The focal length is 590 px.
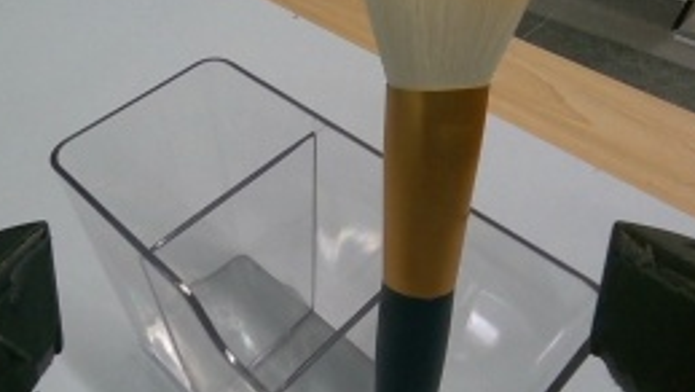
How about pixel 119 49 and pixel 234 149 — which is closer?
pixel 234 149

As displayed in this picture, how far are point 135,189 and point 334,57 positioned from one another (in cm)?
20.3

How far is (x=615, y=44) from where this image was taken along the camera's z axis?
1.550 metres

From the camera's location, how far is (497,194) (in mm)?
282

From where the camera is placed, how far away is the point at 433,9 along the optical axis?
0.107 meters

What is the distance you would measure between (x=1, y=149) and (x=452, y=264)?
10.26 inches

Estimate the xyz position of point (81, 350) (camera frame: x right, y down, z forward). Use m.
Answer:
(-0.104, 0.061, 0.216)

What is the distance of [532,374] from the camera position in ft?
0.518

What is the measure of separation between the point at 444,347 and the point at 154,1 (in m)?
0.334

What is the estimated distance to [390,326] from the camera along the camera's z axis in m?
0.137

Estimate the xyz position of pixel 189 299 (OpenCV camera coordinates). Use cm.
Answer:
(-3.4, 2.2, 12.1)

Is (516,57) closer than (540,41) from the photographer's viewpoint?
Yes

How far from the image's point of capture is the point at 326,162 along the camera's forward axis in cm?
16.6

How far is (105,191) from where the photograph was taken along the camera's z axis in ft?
0.541

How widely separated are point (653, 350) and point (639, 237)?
15 millimetres

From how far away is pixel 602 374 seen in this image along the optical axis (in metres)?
0.224

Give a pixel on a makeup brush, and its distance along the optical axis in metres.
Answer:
(428, 232), 0.125 metres

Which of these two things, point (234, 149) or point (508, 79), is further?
point (508, 79)
